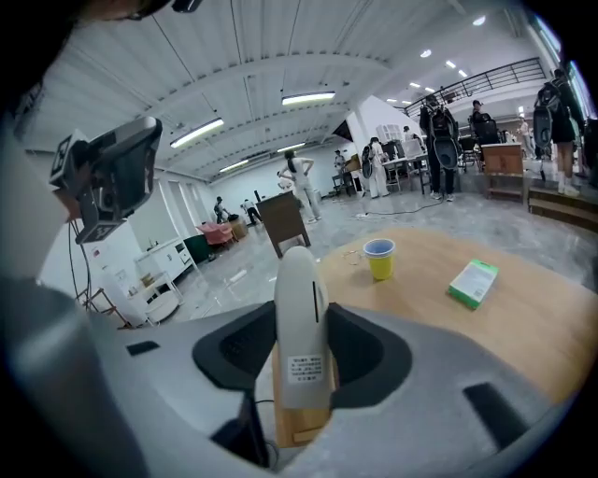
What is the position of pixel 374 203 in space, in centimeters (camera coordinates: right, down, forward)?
(164.9, -67.2, 284.3)

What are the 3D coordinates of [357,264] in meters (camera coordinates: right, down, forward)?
(0.179, 0.097, 0.410)

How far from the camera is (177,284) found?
2093mm

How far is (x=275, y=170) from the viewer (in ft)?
17.419

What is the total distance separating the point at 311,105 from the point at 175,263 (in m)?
5.001

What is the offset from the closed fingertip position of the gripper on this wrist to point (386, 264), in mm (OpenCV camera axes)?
(209, 20, 185)

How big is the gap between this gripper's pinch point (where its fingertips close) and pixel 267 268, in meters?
1.651

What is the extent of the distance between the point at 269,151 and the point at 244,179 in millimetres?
1503

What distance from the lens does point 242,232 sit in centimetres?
428.6

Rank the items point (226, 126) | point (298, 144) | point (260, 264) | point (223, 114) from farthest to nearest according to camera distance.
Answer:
point (298, 144) → point (226, 126) → point (223, 114) → point (260, 264)

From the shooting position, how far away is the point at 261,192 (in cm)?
539.6

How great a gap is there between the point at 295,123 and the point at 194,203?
4599 mm

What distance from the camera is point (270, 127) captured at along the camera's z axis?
11.877 ft

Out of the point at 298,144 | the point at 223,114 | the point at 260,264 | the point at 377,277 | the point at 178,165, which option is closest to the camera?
the point at 377,277

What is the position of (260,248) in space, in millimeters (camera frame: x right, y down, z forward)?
(-727, 284, 2514)

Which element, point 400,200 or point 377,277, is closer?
point 377,277

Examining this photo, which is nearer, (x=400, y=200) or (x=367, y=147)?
(x=400, y=200)

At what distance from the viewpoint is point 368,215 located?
223.1 centimetres

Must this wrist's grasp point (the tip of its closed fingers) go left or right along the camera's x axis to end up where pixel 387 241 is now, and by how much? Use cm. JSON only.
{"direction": "right", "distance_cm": 22.2}

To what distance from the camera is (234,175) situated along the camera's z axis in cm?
513.4

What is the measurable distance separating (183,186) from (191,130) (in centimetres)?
254.3

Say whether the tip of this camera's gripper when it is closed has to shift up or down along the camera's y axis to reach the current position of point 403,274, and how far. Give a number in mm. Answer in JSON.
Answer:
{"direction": "down", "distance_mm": 51}

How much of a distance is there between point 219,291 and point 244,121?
3872 mm

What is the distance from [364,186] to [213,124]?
13.255 feet

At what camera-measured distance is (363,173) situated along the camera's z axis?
3.178 metres

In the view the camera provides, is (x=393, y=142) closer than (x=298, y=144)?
Yes

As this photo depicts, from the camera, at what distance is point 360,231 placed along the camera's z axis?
1.744 meters
